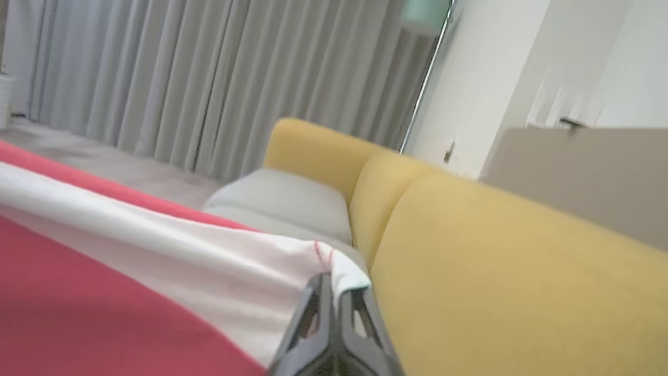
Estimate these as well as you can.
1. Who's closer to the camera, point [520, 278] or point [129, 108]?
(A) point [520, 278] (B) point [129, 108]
A
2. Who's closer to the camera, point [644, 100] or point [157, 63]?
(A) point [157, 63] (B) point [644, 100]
B
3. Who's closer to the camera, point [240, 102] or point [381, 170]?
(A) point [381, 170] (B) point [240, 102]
A
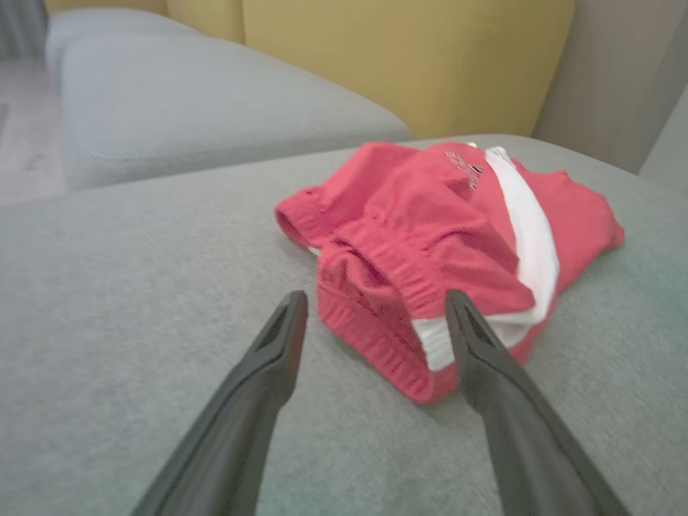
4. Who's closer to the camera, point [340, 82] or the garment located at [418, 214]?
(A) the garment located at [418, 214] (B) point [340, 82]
A
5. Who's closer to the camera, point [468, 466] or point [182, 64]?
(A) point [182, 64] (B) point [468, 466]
B
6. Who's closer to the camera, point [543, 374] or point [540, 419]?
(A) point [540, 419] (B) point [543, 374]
A
